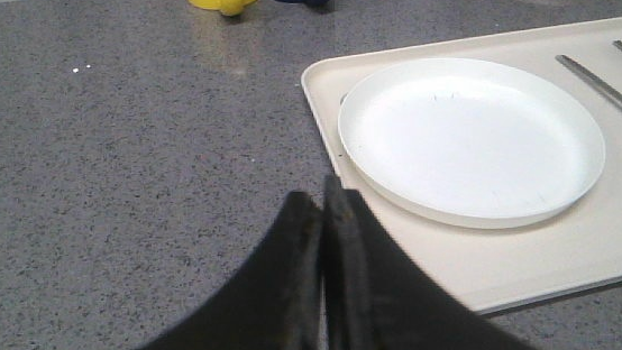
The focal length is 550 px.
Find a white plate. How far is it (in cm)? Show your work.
Position in the image: (468, 143)
Edge pixels: (338, 121), (603, 165)
Size in the image = √((603 - 338)² + (165 - 121)²) = 269 px
Actual size ≈ 18.2 cm
Depth = focal length · actual size / size in the image = 550 · 18.2 / 269 = 37.2 cm
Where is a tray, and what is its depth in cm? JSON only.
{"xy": [618, 236], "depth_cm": 33.5}
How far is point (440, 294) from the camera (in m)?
0.077
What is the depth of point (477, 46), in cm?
52.0
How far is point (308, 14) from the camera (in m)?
0.600
